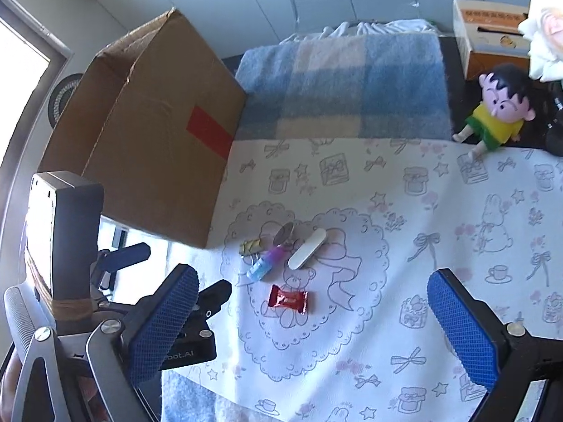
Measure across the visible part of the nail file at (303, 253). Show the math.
Physical size ~ 6.5 cm
Edges: (290, 268), (325, 230)
Size in pixels = sqrt((325 - 290)**2 + (268 - 230)**2) = 52 px
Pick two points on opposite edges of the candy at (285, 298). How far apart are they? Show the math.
Physical size ~ 4.7 cm
Edges: (269, 295), (307, 303)
Size in pixels = sqrt((307 - 269)**2 + (303 - 295)**2) = 39 px
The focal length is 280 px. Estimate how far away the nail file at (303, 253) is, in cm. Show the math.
Distance = focal length * physical size / size in pixels = 280 * 6.5 / 52 = 35.0 cm
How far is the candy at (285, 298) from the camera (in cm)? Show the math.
Distance = focal length * physical size / size in pixels = 280 * 4.7 / 39 = 33.7 cm
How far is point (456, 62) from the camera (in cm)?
37.8
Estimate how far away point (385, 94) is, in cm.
39.1
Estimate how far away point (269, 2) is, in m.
1.09
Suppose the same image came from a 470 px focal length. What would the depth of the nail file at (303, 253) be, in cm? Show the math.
Distance = focal length * physical size / size in pixels = 470 * 6.5 / 52 = 58.8 cm
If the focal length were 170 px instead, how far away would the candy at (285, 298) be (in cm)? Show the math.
Distance = focal length * physical size / size in pixels = 170 * 4.7 / 39 = 20.5 cm
